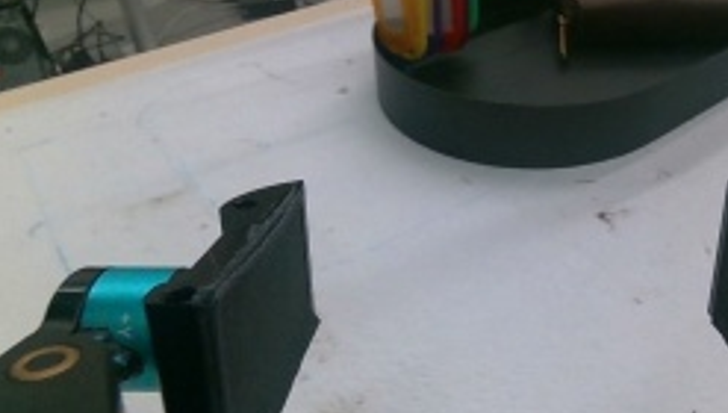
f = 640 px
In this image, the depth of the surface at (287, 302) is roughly 4in.
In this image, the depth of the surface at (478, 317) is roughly 8in.
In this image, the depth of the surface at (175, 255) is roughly 10in.
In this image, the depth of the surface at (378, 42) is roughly 12in.
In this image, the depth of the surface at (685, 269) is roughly 8in.
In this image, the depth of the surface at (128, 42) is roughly 73in.
